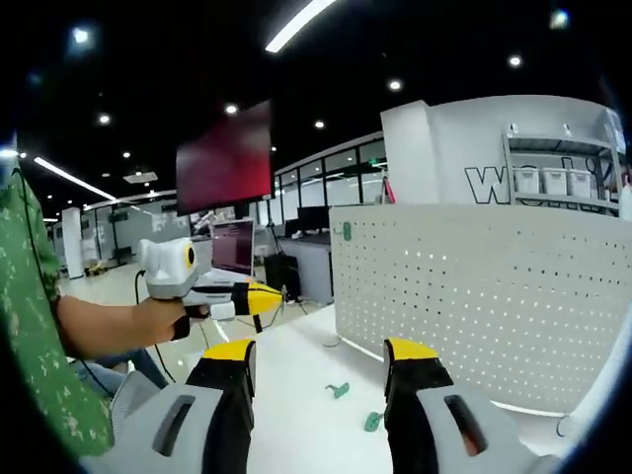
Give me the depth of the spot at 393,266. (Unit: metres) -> 0.393
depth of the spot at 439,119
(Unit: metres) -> 2.108
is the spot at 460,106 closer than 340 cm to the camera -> Yep.
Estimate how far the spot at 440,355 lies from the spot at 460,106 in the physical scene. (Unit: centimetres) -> 299.1
